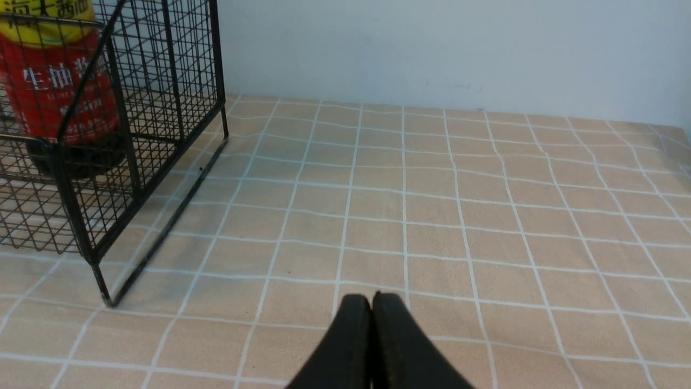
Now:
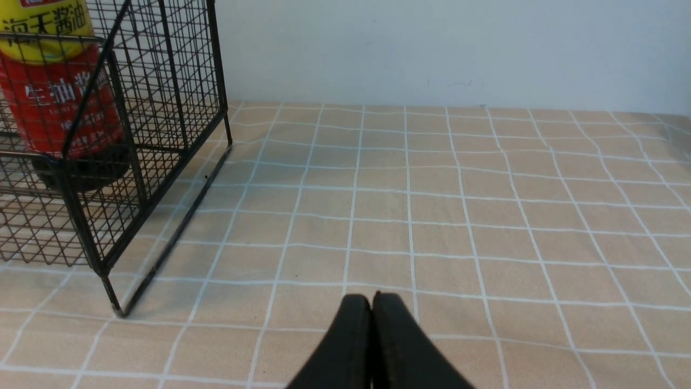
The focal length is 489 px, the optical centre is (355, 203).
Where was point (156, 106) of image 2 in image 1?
[154, 95]
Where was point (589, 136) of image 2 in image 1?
[585, 144]
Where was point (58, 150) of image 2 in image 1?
[52, 135]
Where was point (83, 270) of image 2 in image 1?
[74, 258]
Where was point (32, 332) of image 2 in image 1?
[19, 319]
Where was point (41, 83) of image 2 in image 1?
[40, 67]
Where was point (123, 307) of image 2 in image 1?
[112, 296]
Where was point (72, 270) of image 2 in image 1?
[62, 257]
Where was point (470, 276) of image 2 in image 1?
[463, 278]
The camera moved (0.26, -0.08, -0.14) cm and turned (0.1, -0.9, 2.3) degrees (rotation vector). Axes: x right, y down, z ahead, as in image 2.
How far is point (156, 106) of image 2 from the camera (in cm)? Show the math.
Same point in image 1: (154, 95)
Lens distortion: small
Without the rotation = (154, 95) rotated by (-0.1, 0.9, -2.3) degrees = (159, 105)
Parallax in x = 159 - 156 = 3 px, too small to triangulate
Estimated depth ≈ 55.5 cm
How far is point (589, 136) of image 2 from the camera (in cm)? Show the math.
Same point in image 1: (585, 144)
Lens distortion: small
Without the rotation = (585, 144) rotated by (-0.1, 0.9, -2.3) degrees = (592, 135)
Parallax in x = 592 - 589 = 3 px, too small to triangulate
Estimated depth ≈ 52.7 cm
